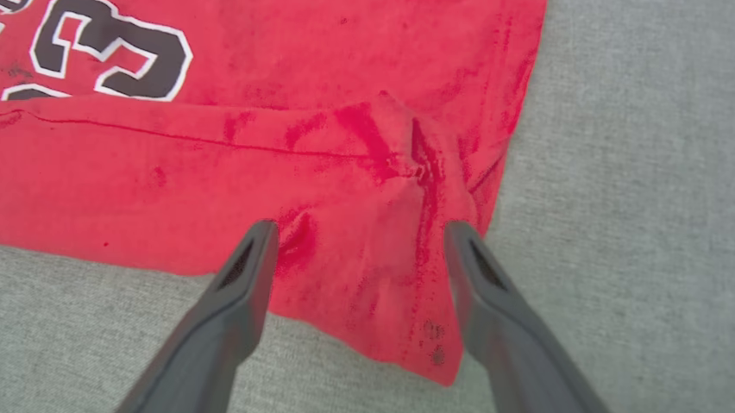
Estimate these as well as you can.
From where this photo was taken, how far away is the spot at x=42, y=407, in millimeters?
The camera is separated from the spot at x=42, y=407 by 149 millimeters.
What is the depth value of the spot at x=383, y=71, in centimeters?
The estimated depth of the spot at x=383, y=71 from the camera is 17.4 centimeters.
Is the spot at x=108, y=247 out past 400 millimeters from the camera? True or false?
false
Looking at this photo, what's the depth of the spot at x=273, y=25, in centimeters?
In camera coordinates, the spot at x=273, y=25 has a depth of 18.4 centimeters.
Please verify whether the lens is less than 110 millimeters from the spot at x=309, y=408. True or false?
false
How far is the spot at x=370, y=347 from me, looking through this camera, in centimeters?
Relative to the camera, the spot at x=370, y=347 sits at a depth of 14.0 centimeters.
